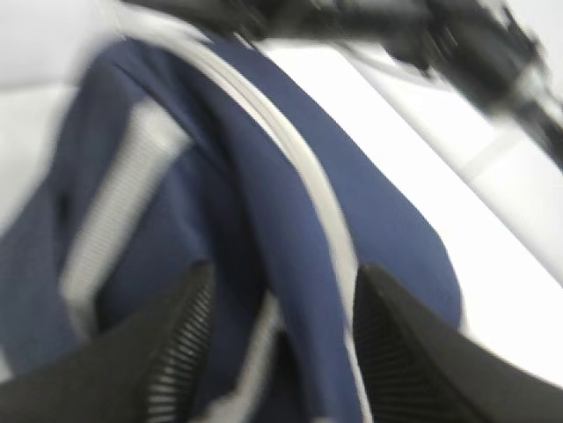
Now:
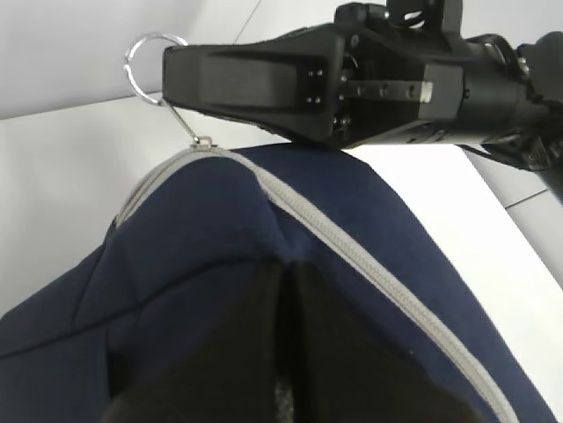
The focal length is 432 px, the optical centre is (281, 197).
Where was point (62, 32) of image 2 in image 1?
[38, 15]
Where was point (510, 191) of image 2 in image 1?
[462, 158]
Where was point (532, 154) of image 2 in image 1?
[431, 44]
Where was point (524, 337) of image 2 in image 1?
[491, 277]
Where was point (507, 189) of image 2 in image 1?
[459, 156]
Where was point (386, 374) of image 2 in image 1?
on the gripper
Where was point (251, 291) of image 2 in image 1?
on the gripper
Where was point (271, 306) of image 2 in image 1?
on the gripper
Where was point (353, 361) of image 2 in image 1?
on the gripper
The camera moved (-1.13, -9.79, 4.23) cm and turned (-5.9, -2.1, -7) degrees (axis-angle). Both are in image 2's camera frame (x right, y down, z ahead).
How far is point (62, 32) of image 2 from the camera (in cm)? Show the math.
Match in image 1: (38, 15)
Lens distortion: small
Corrected for the turn = (38, 15) rotated by (5.9, 2.1, 7) degrees = (73, -65)
Shift in y = -65 - 32 = -97 px
Pixels from centre = -65 - 197 = -262 px
Depth = (focal length * move down - pixels from centre * move ahead) / shift = (432 * (-9.79) - (-262) * 4.23) / (-97) = (-4229.28 - (-1108.26)) / (-97) = -3121.02 / (-97) = 32.2 cm
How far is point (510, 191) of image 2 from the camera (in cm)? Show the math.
Match in image 1: (462, 158)
Lens distortion: small
Corrected for the turn = (462, 158) rotated by (5.9, 2.1, 7) degrees = (490, 136)
Shift in y = 136 - 191 = -55 px
Pixels from centre = 136 - 197 = -61 px
Depth = (focal length * move down - pixels from centre * move ahead) / shift = (432 * (-9.79) - (-61) * 4.23) / (-55) = (-4229.28 - (-258.03)) / (-55) = -3971.25 / (-55) = 72.2 cm
